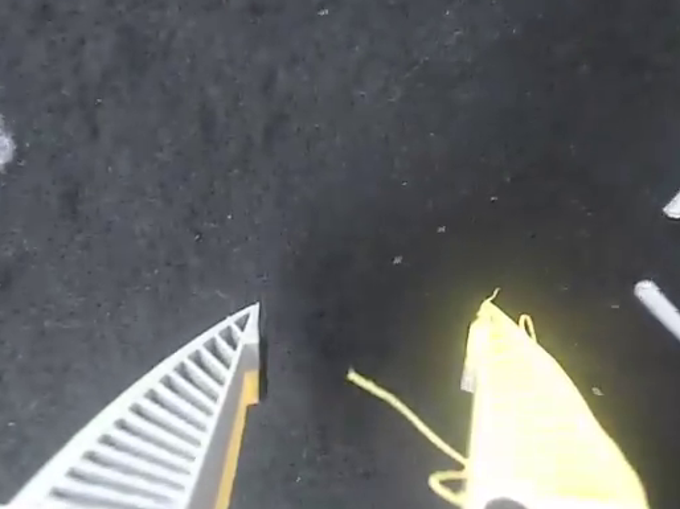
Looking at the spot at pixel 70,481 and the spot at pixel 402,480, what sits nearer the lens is the spot at pixel 70,481.
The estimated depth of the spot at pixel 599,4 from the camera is 0.146 meters.
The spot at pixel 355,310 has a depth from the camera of 0.148 meters.
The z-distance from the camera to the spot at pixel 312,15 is 0.146 meters.
